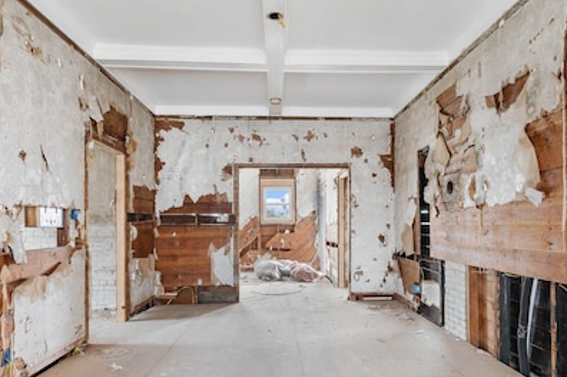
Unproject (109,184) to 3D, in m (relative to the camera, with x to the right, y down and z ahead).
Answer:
(-2.31, -0.03, 4.79)

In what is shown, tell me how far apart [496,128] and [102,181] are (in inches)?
176

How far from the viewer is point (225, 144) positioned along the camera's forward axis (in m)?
5.35

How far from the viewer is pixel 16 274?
2386mm

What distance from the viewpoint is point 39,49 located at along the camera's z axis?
111 inches

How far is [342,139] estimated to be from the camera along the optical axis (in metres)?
5.41

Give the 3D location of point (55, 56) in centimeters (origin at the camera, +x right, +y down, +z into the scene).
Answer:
(-184, -104, 302)

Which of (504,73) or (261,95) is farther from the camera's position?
(261,95)

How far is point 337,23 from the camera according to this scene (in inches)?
127

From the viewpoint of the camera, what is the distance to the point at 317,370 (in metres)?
2.59

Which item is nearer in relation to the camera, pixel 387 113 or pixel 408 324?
pixel 408 324

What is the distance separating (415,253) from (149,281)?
12.0 feet

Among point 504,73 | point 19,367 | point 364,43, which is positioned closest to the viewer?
point 19,367

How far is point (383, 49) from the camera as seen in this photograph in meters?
3.69

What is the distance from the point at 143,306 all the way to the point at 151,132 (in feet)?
7.96

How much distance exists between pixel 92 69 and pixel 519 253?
409 centimetres

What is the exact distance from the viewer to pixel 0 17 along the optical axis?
2.46 metres

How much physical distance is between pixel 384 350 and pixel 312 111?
11.5ft

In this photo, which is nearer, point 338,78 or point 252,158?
point 338,78

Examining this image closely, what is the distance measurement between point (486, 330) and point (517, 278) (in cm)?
63

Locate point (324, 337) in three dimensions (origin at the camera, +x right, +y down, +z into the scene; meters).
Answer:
(0.42, 1.51, 3.40)

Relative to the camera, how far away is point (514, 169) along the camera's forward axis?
102 inches

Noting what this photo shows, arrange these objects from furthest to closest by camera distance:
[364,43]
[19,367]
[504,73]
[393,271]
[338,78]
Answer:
[393,271] > [338,78] > [364,43] > [504,73] > [19,367]
